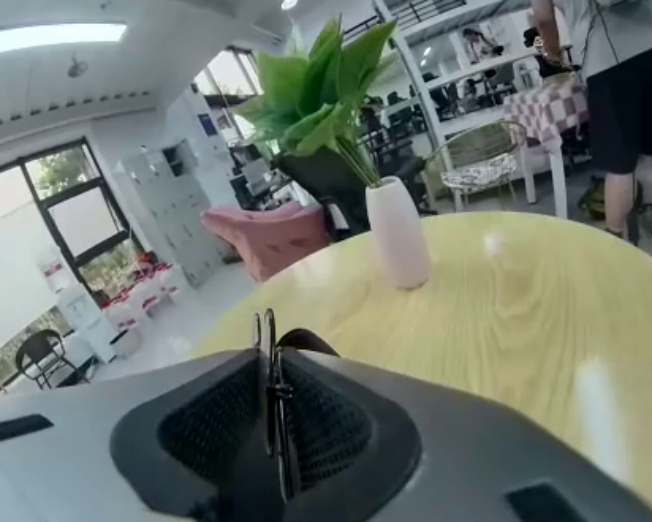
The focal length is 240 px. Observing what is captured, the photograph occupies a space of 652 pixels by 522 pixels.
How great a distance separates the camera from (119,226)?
7.835 feet

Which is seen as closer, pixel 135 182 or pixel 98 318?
pixel 98 318

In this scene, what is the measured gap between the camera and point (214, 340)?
1.129 ft

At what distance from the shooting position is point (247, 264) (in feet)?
4.931

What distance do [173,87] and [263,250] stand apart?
318.3 centimetres

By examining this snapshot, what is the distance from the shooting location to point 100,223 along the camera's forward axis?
7.123ft

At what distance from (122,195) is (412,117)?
544.7cm

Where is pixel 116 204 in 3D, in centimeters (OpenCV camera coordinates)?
(-271.8, -69.0, 231.5)

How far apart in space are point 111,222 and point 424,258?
3566mm

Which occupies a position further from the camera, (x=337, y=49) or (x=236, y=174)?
(x=236, y=174)

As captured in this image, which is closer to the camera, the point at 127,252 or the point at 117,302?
the point at 117,302

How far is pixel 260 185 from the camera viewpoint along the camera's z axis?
3.901 m

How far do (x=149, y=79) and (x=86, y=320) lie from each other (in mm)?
3141

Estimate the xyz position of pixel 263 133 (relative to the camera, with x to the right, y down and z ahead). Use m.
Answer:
(-0.056, -0.121, 0.201)

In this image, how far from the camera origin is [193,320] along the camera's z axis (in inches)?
80.80

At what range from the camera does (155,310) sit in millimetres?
2327

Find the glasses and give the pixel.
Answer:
(276, 393)

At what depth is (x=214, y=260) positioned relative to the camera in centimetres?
295.9
